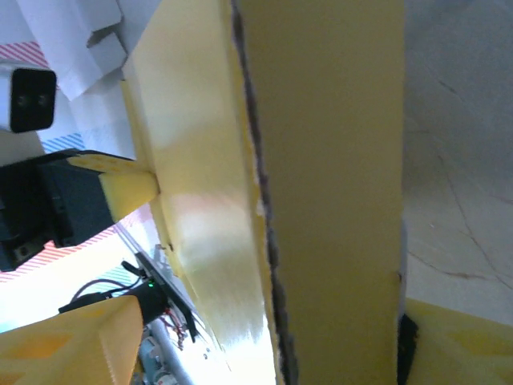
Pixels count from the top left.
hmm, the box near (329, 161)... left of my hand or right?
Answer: right
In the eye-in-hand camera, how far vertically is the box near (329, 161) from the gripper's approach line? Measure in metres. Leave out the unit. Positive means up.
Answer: 0.054
